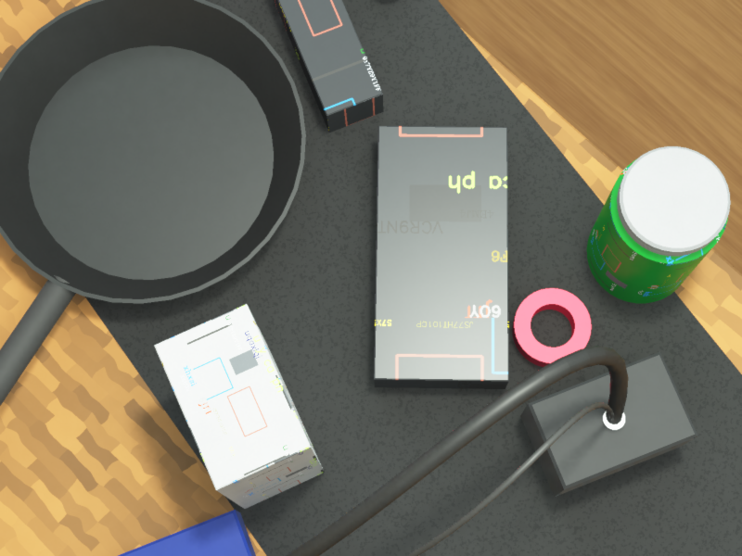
[request] depth from camera for the pan at pixel column 141, row 156
I need it in centimeters. Format: JSON
[reply] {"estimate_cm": 104.9}
[request] If you stretched a string from the pan at pixel column 141, row 156 straight to point column 327, row 446, how long would it be, in centimeters? Format: JSON
[reply] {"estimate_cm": 26.1}
[request] From this vantage point, how far off is point column 189, row 21, in centimeters? Format: JSON
[reply] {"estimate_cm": 104.9}
[request] Please report the distance between the lens and point column 29, row 288. I need it in centimeters. Format: JSON
[reply] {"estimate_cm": 103.1}
